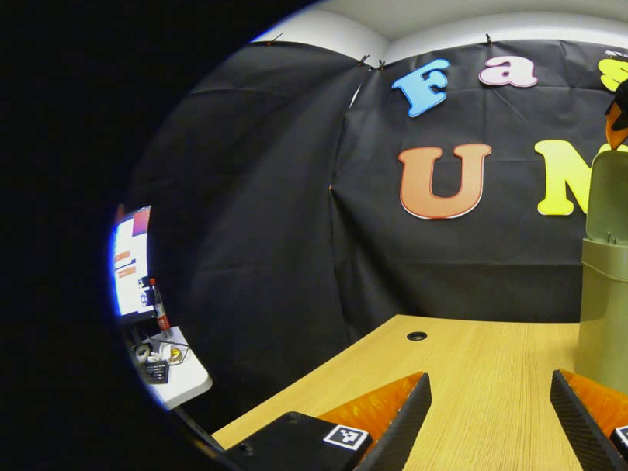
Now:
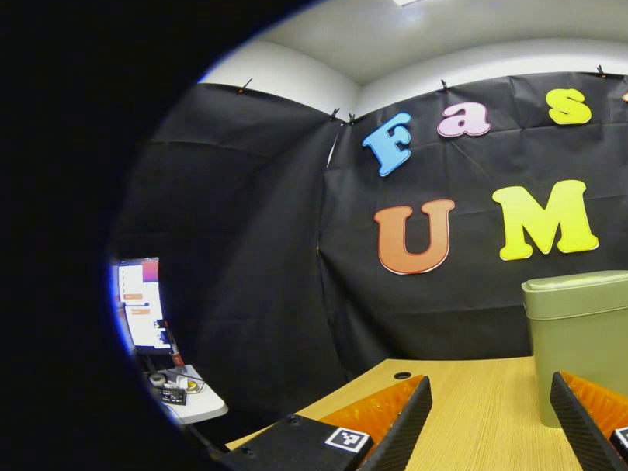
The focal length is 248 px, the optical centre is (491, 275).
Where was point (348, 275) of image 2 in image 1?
[362, 219]
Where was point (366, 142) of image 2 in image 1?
[397, 84]
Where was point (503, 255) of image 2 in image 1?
[541, 209]
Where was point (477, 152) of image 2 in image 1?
[521, 102]
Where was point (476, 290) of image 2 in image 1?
[507, 244]
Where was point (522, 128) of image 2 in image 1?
[572, 87]
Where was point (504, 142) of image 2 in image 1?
[551, 97]
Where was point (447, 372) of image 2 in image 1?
[469, 334]
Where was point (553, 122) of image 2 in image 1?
[604, 87]
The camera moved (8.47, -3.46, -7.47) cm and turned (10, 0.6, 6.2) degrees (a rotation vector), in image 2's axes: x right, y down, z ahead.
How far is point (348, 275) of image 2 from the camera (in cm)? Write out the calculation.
In image 1: (362, 219)
Lens distortion: too large to triangulate
Estimated depth ≈ 78.8 cm
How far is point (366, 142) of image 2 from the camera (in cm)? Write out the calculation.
In image 1: (397, 84)
Lens distortion: too large to triangulate
Estimated depth ≈ 83.4 cm
